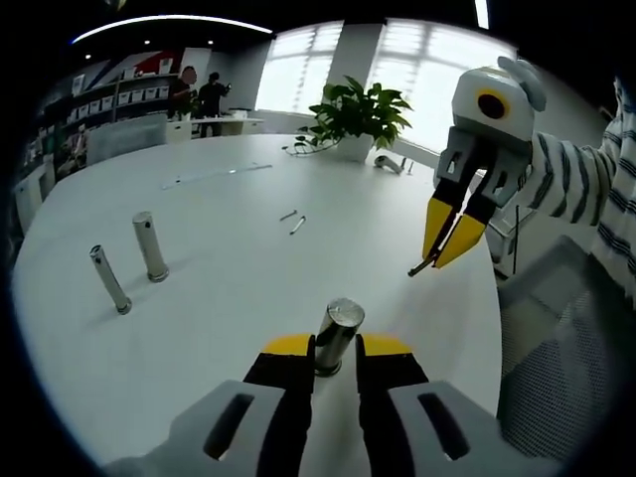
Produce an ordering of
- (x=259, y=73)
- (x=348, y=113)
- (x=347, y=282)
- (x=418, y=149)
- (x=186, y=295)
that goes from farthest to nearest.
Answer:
1. (x=259, y=73)
2. (x=418, y=149)
3. (x=348, y=113)
4. (x=347, y=282)
5. (x=186, y=295)

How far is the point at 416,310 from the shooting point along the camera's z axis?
0.653ft

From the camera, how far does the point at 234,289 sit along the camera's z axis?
0.17m

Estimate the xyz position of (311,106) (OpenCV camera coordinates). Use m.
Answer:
(-0.082, -0.544, 0.714)

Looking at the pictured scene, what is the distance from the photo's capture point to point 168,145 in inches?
24.01

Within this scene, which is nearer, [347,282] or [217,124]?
[347,282]

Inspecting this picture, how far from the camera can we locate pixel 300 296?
0.18m

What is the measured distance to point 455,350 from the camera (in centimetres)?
16.0

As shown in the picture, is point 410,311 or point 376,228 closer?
point 410,311

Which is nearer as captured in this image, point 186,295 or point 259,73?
point 186,295

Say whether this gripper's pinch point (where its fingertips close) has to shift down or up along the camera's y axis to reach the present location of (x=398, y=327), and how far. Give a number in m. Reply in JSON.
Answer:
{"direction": "down", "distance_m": 0.020}

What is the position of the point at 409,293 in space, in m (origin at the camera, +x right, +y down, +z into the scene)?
(0.087, 0.057, 0.219)

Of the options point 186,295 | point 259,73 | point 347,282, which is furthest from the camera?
point 259,73

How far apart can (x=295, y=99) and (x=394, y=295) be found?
359.7 centimetres

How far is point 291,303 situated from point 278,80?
160.39 inches

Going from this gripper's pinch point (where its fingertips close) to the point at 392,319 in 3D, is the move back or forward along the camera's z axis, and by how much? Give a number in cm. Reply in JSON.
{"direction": "forward", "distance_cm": 6.8}

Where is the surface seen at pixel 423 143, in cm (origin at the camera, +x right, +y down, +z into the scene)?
(105.1, -113.2, 205.1)

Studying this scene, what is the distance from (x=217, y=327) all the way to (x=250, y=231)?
0.14 metres

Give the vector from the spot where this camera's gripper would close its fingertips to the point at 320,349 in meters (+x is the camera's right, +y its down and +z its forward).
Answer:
(-0.010, 0.007, 0.001)

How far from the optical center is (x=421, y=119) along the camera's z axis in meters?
1.96

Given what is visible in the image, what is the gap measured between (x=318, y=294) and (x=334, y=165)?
56.7 centimetres

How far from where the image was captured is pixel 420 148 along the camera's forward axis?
2044 millimetres

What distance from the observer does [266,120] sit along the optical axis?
3202 mm

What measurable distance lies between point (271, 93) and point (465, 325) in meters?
4.18

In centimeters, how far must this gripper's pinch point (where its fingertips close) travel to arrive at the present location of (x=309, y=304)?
6.8

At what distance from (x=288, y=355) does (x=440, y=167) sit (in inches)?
6.91

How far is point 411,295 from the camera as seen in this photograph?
0.715 feet
